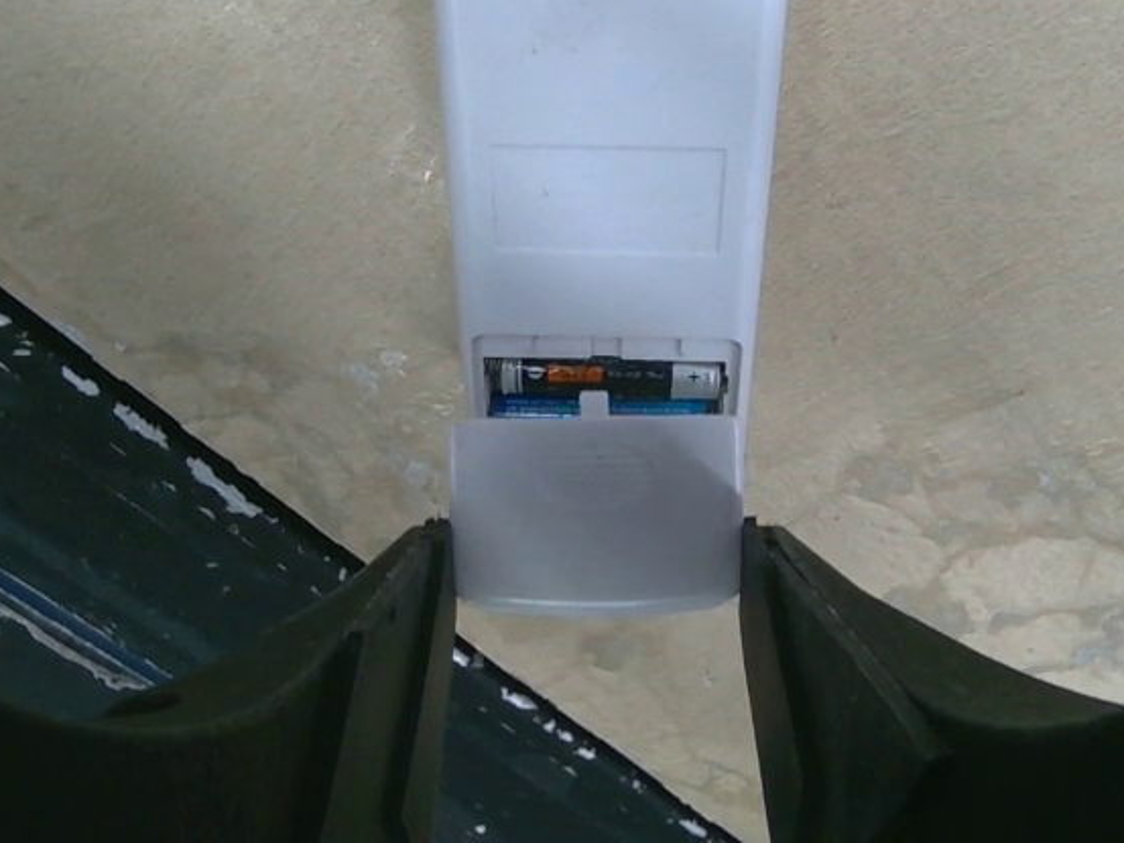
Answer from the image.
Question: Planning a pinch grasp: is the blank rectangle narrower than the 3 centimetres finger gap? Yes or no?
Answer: Yes.

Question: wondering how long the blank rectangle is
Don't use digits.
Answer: Four centimetres.

